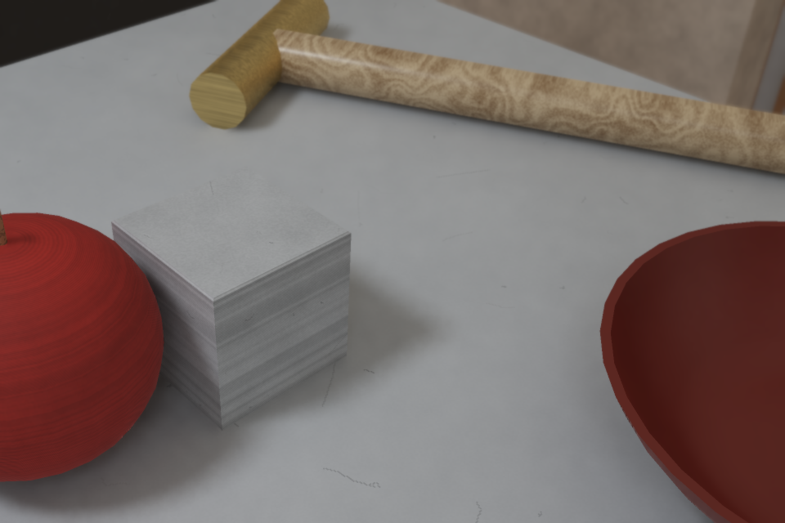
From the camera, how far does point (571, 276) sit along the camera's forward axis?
1.149 ft

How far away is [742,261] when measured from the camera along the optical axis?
319 mm

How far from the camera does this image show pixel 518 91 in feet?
1.394

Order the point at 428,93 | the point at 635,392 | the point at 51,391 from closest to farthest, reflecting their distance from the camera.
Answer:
the point at 51,391 < the point at 635,392 < the point at 428,93

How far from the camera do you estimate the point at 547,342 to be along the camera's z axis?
0.319m

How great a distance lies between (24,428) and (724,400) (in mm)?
201

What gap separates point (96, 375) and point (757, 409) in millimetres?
194

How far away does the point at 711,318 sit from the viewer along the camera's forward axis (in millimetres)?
312

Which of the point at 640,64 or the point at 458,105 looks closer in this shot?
the point at 458,105

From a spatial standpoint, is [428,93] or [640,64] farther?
[640,64]

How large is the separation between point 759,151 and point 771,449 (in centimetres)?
16.8

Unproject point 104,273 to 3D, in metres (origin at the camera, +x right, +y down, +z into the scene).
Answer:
(-0.072, 0.003, 0.241)

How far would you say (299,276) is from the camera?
0.891 feet

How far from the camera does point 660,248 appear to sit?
12.02 inches

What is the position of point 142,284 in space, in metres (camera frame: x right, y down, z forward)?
(-0.066, 0.006, 0.253)

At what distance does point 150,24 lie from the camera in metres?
0.514

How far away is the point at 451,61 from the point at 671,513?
24.0cm

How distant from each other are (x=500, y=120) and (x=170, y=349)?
0.693ft

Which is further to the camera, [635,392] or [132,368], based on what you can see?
[635,392]

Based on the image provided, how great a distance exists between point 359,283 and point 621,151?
0.510ft

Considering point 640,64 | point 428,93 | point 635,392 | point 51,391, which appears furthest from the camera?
point 640,64

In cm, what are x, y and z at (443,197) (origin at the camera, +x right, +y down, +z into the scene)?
(2.1, -2.6, 38.9)

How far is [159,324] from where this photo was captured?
25.8 cm
